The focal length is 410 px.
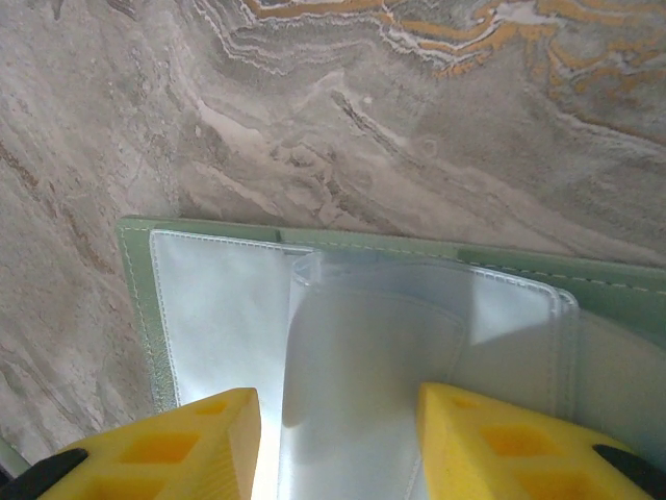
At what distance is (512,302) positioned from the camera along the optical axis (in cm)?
8.1

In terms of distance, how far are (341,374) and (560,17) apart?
86mm

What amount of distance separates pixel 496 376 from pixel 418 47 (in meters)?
0.070

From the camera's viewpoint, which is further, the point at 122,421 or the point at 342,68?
the point at 122,421

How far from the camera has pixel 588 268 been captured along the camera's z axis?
7.4cm

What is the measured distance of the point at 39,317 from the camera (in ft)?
0.645

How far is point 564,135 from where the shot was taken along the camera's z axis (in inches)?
2.81

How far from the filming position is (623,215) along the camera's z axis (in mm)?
70

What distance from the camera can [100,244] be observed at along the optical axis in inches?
6.07

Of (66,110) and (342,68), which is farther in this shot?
(66,110)

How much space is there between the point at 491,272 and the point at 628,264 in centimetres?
2.3

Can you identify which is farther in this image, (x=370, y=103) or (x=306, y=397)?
(x=306, y=397)

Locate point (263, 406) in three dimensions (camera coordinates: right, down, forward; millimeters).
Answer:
(-22, 48, 125)

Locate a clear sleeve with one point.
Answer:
[364, 354]

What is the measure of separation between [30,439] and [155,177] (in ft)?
0.711

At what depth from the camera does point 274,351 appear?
0.116m

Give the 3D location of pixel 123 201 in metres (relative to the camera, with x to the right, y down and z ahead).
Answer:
(-0.074, -0.017, 0.141)

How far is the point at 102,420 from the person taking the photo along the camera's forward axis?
0.619 feet
